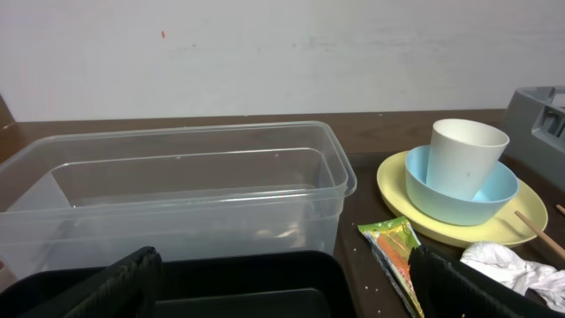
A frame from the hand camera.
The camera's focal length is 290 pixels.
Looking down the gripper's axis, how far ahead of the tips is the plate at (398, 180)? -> 27.0 centimetres
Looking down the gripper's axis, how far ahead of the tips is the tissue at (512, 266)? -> 11.6 centimetres
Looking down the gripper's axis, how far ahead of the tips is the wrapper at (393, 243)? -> 15.7 centimetres
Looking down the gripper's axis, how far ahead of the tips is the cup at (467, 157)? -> 20.6 centimetres
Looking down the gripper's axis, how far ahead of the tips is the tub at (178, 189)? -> 24.3 centimetres
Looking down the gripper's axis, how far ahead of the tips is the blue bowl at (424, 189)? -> 20.0 centimetres
